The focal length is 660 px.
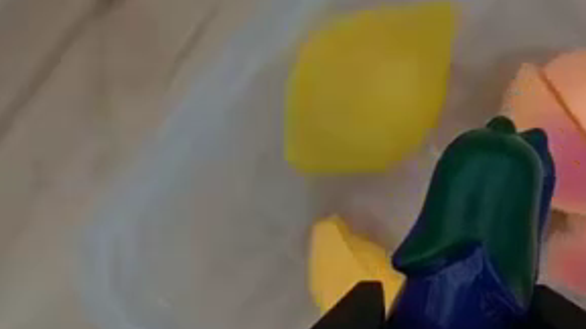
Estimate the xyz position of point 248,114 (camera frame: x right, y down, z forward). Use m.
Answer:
(-0.013, -0.015, 0.214)

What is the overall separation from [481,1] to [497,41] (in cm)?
1.4

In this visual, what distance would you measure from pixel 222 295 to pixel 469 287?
14.8 cm

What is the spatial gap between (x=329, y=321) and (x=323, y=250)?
121mm

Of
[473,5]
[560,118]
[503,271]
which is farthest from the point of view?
[473,5]

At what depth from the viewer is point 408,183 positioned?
217mm

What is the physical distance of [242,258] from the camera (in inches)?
8.83

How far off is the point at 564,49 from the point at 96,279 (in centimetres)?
17.1

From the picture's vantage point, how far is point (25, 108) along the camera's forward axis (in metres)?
0.216

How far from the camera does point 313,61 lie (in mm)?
190

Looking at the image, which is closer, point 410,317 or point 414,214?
point 410,317

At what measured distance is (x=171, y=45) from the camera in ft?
0.689

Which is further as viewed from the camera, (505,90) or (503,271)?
(505,90)

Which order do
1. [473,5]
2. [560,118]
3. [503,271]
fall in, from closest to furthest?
[503,271] < [560,118] < [473,5]

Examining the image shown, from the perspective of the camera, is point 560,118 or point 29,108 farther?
point 29,108

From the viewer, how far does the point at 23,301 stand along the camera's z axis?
0.755ft

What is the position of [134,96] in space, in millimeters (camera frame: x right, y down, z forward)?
(-48, -21, 214)

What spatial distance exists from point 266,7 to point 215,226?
0.072m

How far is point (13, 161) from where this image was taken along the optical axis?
0.721 ft

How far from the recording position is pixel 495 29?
0.204 m

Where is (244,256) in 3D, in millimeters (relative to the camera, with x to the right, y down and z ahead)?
(-16, 31, 224)

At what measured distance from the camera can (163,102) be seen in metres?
0.214
